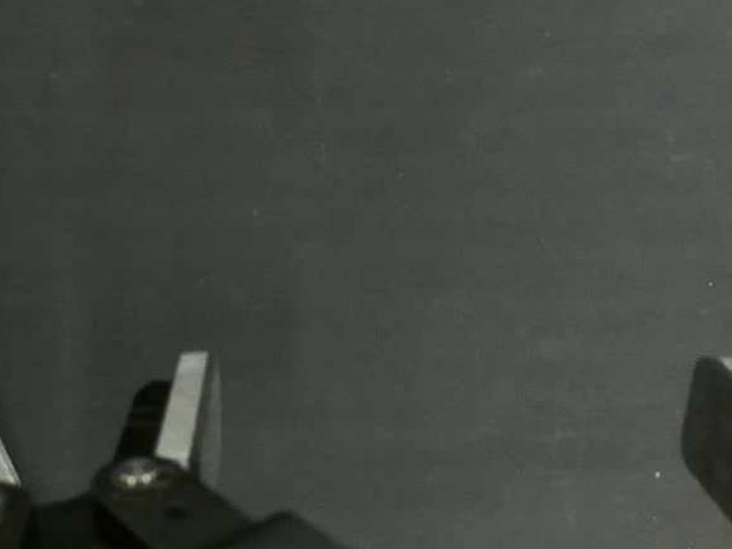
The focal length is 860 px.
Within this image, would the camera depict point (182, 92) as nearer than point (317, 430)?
Yes

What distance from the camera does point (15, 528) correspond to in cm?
9.8

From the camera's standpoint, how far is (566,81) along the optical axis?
223 millimetres

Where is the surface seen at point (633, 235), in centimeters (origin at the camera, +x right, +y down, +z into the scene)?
(7.3, -1.1, 24.7)

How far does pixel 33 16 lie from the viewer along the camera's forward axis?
0.558 ft

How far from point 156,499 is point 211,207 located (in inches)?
4.01

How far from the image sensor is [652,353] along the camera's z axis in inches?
10.38

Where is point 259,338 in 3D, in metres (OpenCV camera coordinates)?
(-0.027, 0.016, 0.213)

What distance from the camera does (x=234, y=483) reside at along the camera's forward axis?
223 millimetres

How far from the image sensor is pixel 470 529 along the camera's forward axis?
0.260 metres

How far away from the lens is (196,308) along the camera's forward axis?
8.01 inches

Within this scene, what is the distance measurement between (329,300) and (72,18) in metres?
0.090

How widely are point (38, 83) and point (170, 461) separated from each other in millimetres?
98

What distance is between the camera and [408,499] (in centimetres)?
24.7

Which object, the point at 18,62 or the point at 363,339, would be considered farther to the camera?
the point at 363,339

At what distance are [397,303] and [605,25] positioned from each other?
8.7 cm

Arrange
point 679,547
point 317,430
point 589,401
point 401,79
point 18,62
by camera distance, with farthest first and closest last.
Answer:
1. point 679,547
2. point 589,401
3. point 317,430
4. point 401,79
5. point 18,62

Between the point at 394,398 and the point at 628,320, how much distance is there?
0.074m

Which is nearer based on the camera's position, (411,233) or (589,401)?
(411,233)

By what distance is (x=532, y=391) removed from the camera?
25.1cm

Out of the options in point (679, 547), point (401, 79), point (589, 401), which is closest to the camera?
point (401, 79)

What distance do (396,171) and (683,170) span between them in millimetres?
86

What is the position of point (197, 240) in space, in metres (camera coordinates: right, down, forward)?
(-0.040, -0.008, 0.199)
